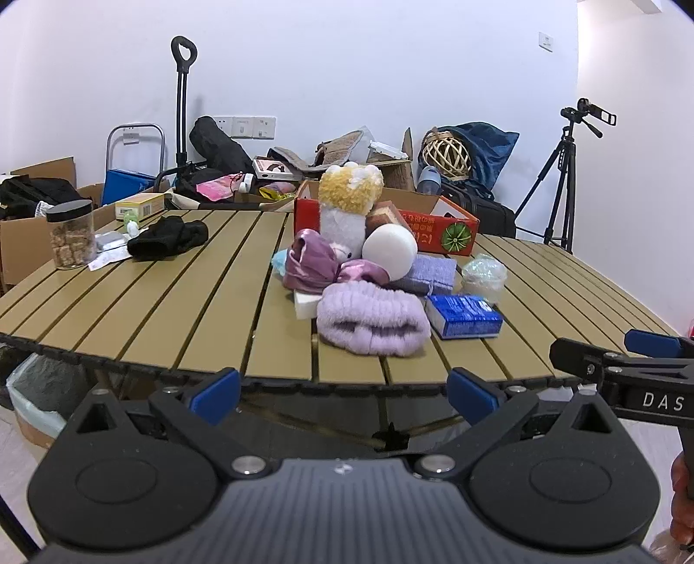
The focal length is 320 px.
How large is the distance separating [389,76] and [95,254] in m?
1.19

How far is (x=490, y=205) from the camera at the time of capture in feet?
3.17

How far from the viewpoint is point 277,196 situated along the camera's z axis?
82.5 cm

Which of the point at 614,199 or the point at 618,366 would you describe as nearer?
the point at 618,366

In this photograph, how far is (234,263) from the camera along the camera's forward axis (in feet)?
1.44

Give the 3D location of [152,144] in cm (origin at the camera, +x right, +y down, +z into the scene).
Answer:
(-80.6, -61.0, 108.5)

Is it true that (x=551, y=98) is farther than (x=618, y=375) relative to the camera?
Yes

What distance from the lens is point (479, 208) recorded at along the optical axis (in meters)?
0.95

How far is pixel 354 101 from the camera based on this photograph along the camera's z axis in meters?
1.12

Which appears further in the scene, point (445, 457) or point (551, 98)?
point (551, 98)

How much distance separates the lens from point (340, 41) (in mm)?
1002

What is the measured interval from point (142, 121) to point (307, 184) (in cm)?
95.9

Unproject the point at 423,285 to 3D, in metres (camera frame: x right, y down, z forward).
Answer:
(0.096, -0.006, 0.392)

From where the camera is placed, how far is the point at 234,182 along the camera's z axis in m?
0.88

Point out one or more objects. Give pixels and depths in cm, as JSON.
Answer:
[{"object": "slatted table", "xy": [181, 303], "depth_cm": 33.1}]

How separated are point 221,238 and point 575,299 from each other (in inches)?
25.10

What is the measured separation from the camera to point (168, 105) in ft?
3.38

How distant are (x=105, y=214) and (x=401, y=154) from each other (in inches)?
33.45
